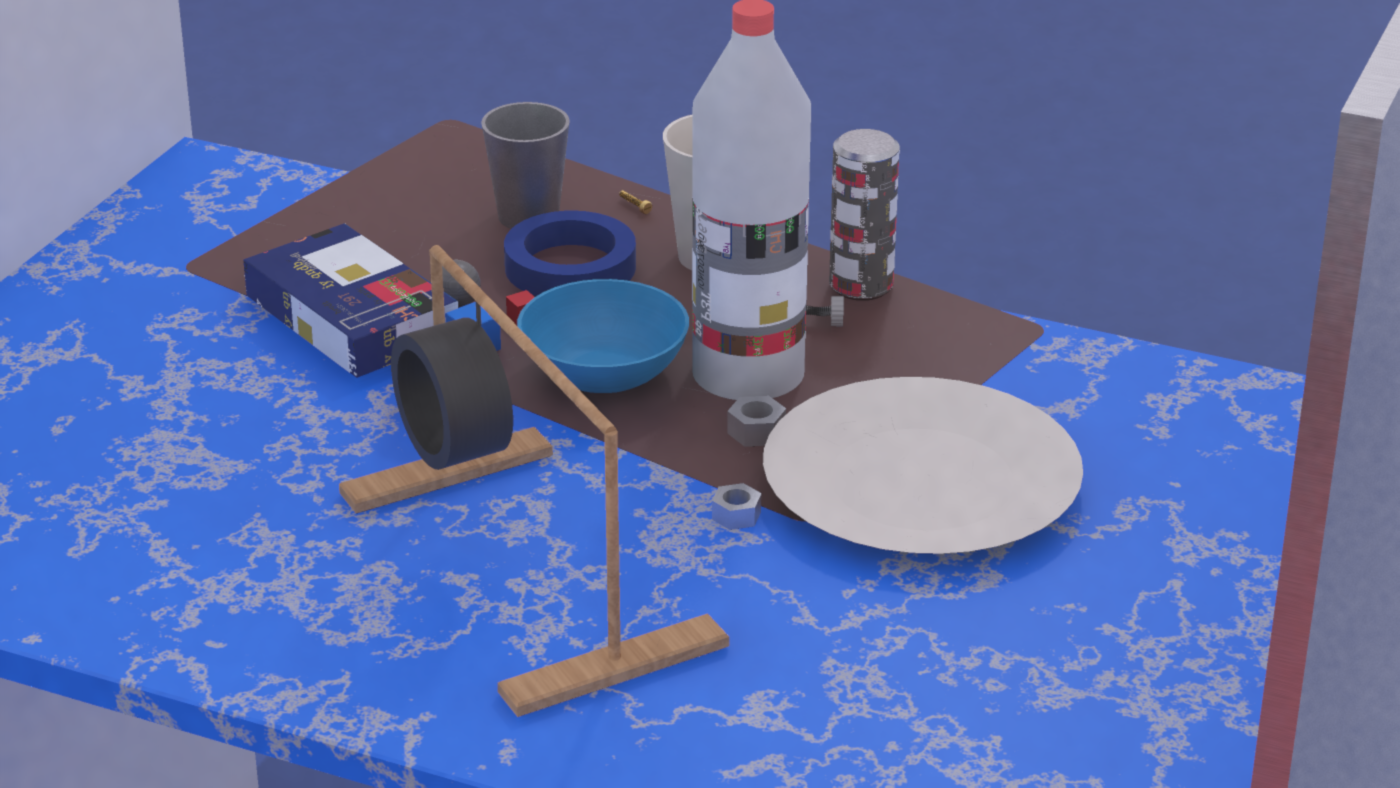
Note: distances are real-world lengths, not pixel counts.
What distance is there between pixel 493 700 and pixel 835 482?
1.138 feet

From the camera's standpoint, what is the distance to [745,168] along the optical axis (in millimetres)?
2132

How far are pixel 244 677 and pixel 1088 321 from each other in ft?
6.859

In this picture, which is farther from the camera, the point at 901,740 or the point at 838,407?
the point at 838,407

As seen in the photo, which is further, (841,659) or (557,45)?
(557,45)

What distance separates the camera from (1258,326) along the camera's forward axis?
383.6 centimetres

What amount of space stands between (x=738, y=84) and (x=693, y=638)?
42.1 cm

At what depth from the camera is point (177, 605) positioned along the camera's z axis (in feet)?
6.605

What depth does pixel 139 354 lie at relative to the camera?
7.534ft

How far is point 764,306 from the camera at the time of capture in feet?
7.204

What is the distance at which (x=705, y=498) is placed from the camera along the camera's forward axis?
2.127m

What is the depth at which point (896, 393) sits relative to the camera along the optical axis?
87.42 inches

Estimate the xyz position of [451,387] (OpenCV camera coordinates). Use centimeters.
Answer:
(-16.9, -0.4, 197.3)

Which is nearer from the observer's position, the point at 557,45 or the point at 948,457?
the point at 948,457

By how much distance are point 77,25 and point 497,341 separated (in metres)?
0.463

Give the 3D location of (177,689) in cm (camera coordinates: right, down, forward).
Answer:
(-34.9, 19.7, 193.3)

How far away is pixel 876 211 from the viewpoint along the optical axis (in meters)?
2.322
